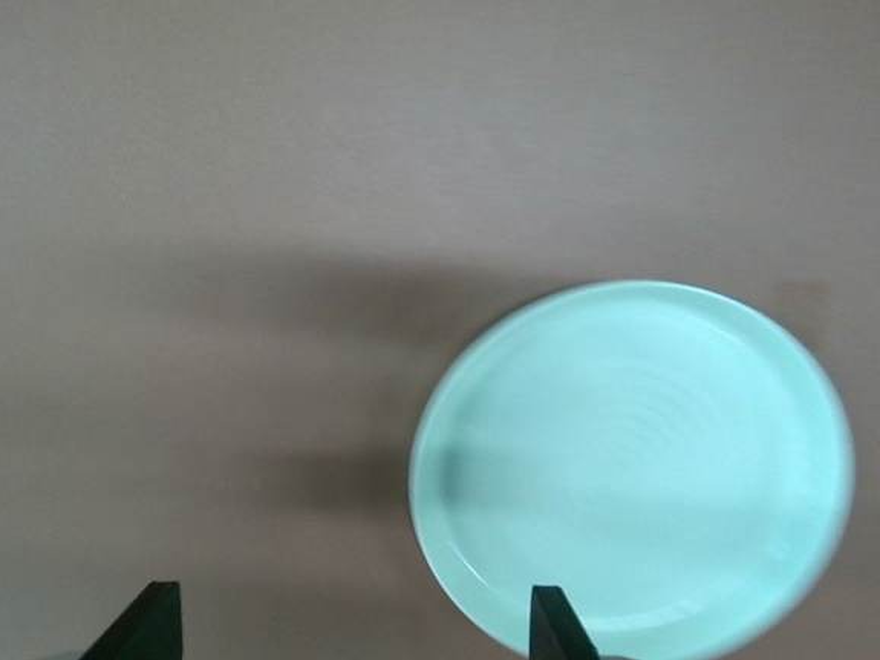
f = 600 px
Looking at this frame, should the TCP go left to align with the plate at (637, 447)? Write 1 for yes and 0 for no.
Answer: 0
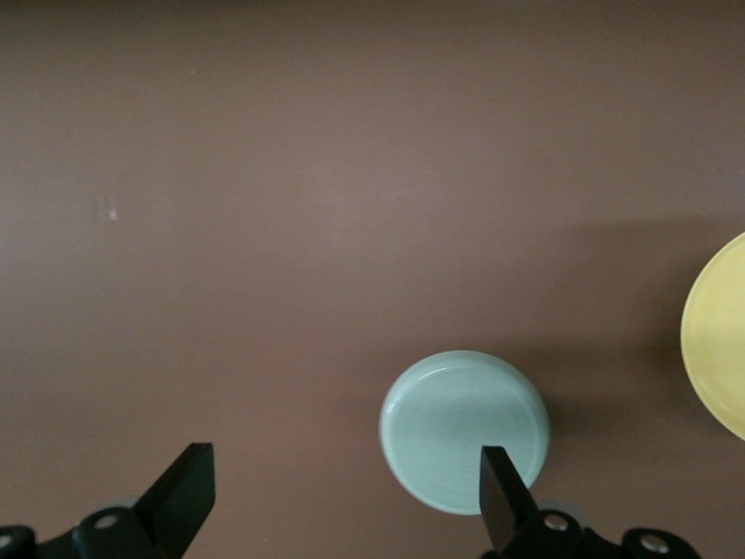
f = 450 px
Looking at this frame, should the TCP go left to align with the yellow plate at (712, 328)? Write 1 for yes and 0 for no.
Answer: 0
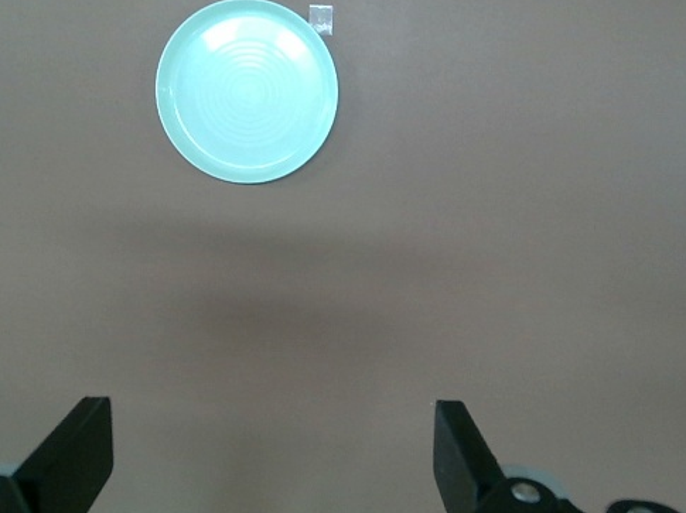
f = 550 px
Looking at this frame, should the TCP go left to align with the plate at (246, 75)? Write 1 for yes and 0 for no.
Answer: 1
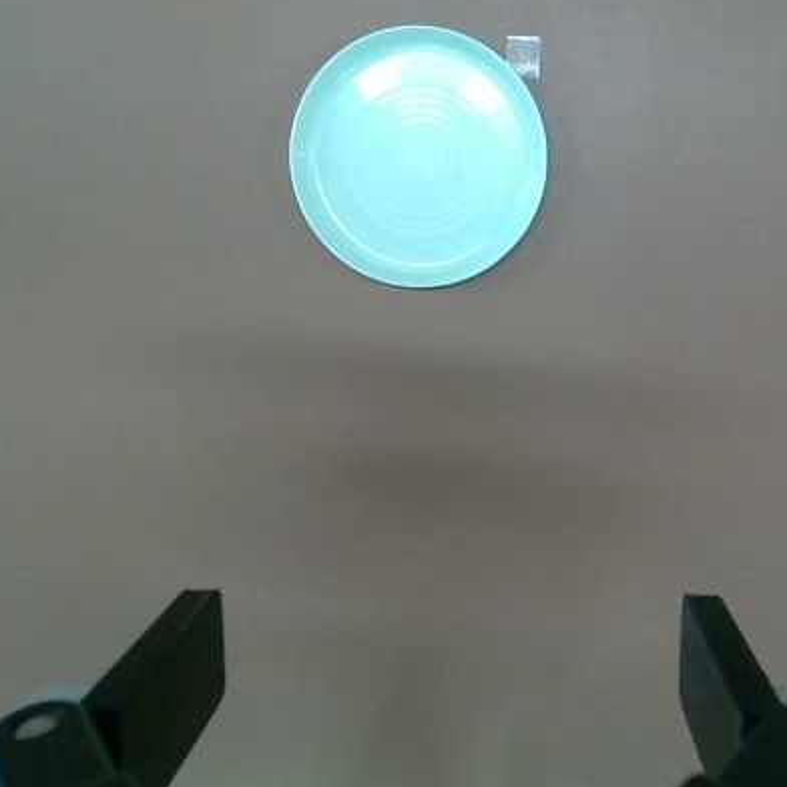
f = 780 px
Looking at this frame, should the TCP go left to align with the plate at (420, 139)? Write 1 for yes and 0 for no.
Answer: 1
